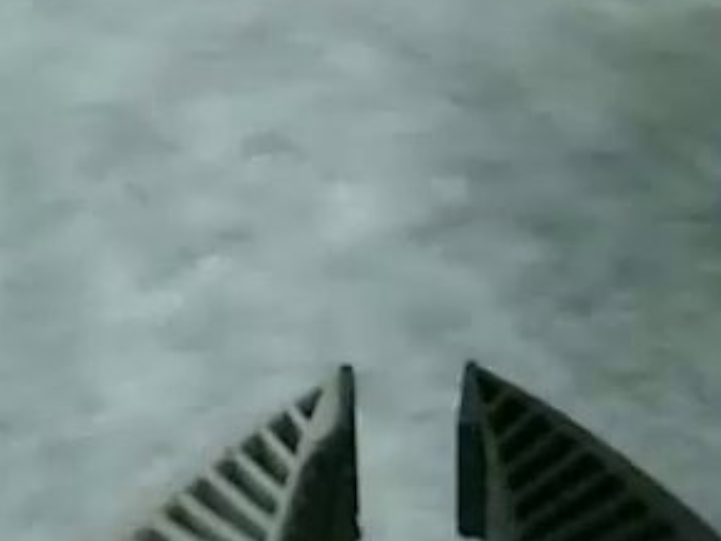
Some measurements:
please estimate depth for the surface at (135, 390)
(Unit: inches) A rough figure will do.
Around 9 inches.
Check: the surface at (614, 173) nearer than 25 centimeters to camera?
Yes.
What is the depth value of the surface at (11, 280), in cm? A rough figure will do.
Looks like 23 centimeters.
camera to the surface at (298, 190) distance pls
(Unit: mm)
Around 211 millimeters.
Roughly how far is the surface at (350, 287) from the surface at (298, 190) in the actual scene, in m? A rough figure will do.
approx 0.02 meters
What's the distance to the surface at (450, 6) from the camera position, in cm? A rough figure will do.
Close to 20 centimeters.
